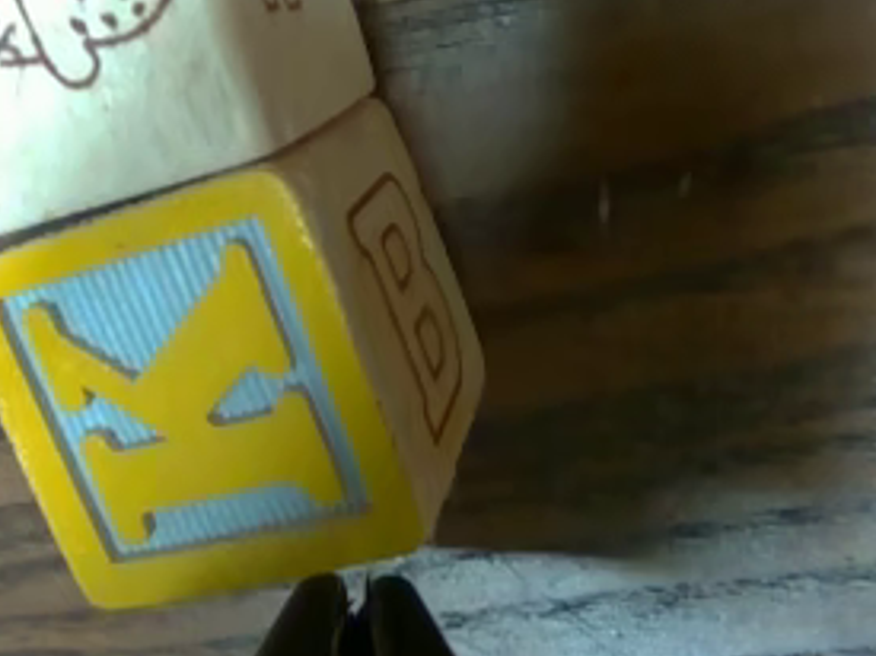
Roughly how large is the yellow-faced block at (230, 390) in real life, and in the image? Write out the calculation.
Real size: about 4.1 cm
Opposite edges: (31, 473), (461, 295)
Apparent size = sqrt((461 - 31)^2 + (473 - 295)^2) = 465 px
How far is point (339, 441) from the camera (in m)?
0.076
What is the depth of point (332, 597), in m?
0.085
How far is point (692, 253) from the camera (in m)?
0.094
